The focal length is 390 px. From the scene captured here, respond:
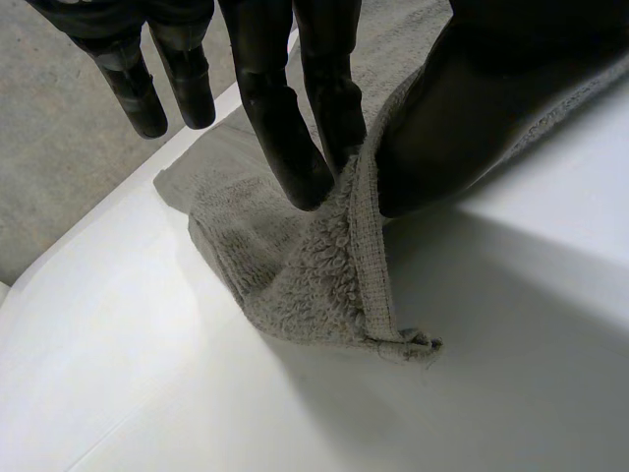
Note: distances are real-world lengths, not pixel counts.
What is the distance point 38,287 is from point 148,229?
0.22 meters

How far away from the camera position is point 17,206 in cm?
59.0

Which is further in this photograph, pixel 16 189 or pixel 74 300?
pixel 16 189

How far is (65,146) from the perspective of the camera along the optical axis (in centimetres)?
59.0

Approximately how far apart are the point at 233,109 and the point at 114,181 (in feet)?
0.83

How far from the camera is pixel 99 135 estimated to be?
0.60 metres

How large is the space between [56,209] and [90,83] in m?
0.21

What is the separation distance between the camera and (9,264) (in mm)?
611

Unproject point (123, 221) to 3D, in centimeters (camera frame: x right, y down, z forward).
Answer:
(-23.5, -2.1, 46.9)

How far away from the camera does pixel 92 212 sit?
0.61 m

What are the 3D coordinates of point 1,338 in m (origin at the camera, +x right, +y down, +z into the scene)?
(-0.363, 0.115, 0.442)

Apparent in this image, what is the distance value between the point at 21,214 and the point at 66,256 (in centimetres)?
15.4

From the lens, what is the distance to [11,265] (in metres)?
0.61

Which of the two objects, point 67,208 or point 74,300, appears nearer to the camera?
point 74,300

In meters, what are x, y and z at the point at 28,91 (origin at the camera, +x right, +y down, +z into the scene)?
(-0.411, -0.212, 0.549)

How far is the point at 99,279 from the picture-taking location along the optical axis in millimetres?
373

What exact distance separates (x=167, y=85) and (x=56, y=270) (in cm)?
32.9

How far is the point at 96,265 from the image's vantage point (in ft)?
1.36

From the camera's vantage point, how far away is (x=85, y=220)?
60.4 centimetres

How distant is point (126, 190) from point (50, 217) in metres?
0.15
